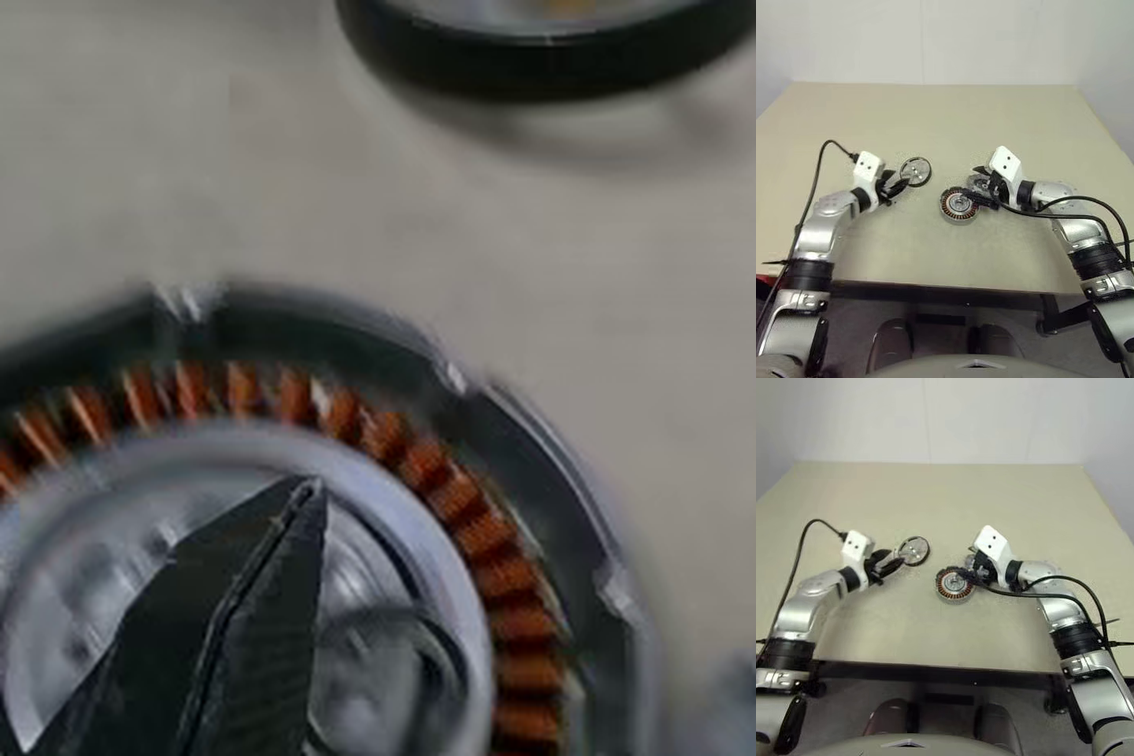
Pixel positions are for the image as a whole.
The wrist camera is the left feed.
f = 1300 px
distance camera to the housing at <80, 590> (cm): 12.1
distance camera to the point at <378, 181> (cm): 17.6
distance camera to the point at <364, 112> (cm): 18.4
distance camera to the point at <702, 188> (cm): 18.3
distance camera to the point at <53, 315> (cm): 15.9
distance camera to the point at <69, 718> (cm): 7.7
